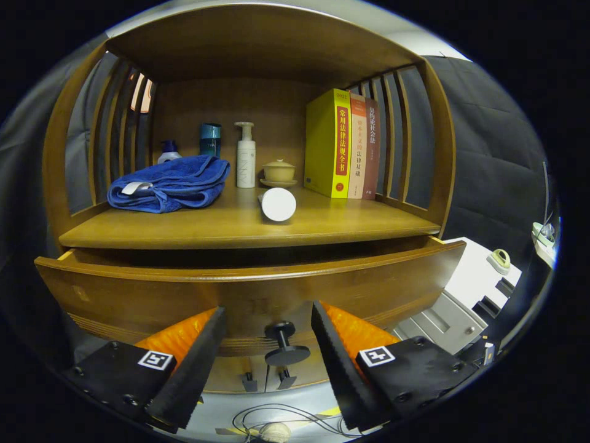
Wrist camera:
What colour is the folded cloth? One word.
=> Blue
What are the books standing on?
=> They are standing on a wooden cabinet shelf with slatted sides.
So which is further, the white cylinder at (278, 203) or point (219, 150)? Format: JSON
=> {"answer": "point (219, 150)"}
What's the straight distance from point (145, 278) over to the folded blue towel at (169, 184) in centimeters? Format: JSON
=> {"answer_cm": 18.3}
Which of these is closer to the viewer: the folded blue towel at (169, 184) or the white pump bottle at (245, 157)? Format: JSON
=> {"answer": "folded blue towel"}
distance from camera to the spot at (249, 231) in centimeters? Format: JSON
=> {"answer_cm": 19.8}
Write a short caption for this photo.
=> A two-fingered gripper faces a wooden cabinet with an open drawer and a shelf of books, bottles and a folded towel.
